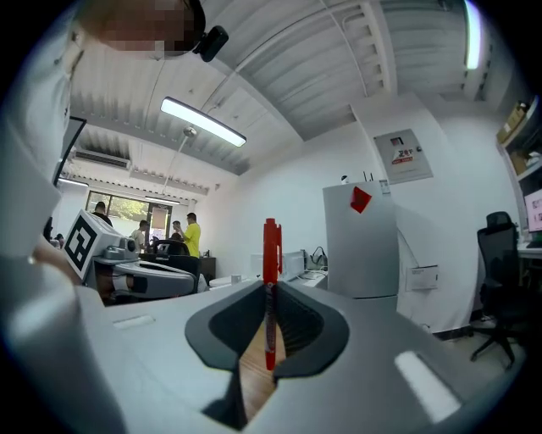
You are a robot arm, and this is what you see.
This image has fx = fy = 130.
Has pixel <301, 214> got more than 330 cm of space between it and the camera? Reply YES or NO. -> NO.
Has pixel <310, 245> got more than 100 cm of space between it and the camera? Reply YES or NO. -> YES.
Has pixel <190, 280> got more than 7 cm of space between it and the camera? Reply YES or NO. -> YES.
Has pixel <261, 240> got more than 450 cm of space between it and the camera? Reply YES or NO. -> NO.
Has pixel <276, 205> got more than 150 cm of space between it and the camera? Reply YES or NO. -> YES.
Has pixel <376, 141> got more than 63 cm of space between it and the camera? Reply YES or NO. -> YES.
